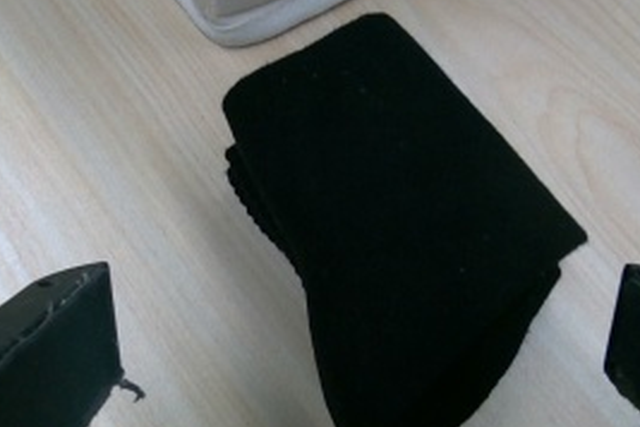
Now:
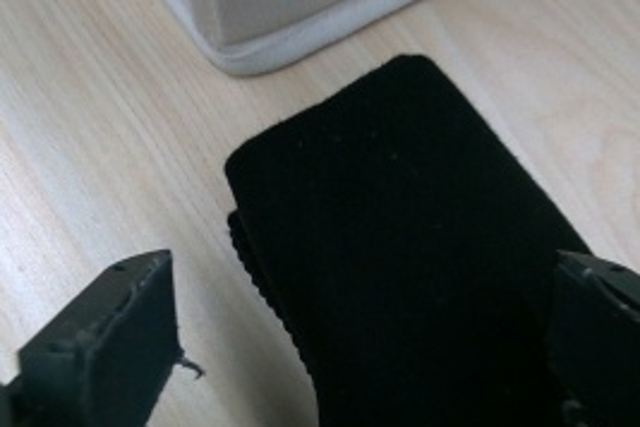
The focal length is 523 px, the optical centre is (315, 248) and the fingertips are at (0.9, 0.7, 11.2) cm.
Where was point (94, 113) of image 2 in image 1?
[105, 80]
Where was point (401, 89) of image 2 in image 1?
[368, 39]
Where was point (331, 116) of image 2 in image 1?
[310, 58]
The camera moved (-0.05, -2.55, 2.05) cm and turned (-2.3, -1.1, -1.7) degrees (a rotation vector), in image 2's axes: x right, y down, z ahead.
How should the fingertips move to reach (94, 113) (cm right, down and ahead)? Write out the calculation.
Same point in image 1: (105, 80)
Lens distortion: small
With the camera's turn undone = (105, 80) rotated by (2.3, 1.1, 1.7) degrees = (119, 52)
Disparity in y = 52 − 113 = -61 px
Pixels from centre = 52 − 248 = -196 px
Depth = (focal length × move down − pixels from centre × move ahead) ÷ disparity = (523 × (-2.55) − (-196) × 2.05) ÷ (-61) = (-1333.65 − (-401.8)) ÷ (-61) = -931.85 ÷ (-61) = 15.3 cm
Right of the camera = (x − centre x) × depth ÷ focal length = (94 − 315) × 15.3 ÷ 523 = -6.5 cm
Down from the camera = (y − centre y) × depth ÷ focal length = (113 − 248) × 15.3 ÷ 523 = -3.9 cm
Offset = (right, down, depth) − fingertips = (-6.5, -3.9, 15.3) − (0.9, 0.7, 11.2) = (-7.4, -4.6, 4.1) cm
Between the fingers? no
